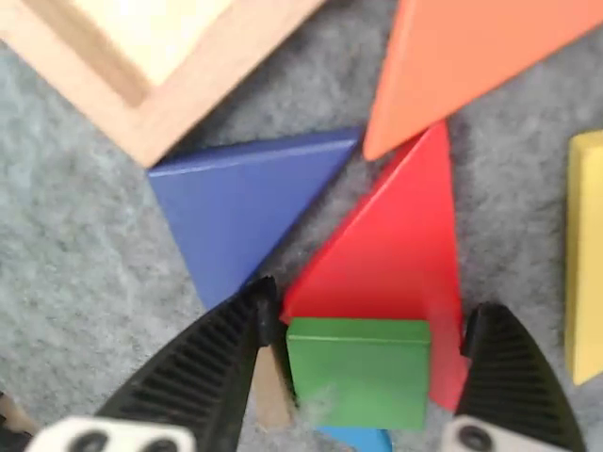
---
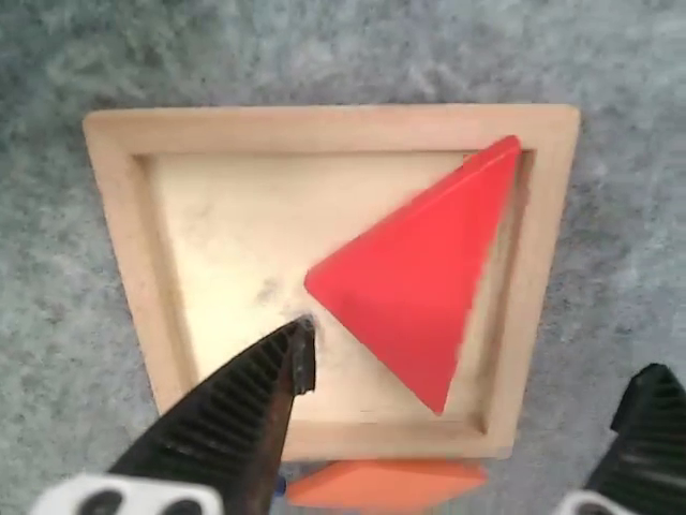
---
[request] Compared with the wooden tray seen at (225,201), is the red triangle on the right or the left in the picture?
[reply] Right
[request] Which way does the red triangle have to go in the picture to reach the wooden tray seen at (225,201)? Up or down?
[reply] Up
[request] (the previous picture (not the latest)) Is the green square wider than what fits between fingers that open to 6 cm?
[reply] No
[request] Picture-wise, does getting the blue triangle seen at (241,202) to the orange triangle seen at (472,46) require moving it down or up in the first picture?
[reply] Up
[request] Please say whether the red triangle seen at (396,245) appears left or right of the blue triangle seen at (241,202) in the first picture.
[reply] Right
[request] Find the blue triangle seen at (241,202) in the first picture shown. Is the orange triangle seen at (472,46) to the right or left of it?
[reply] Right
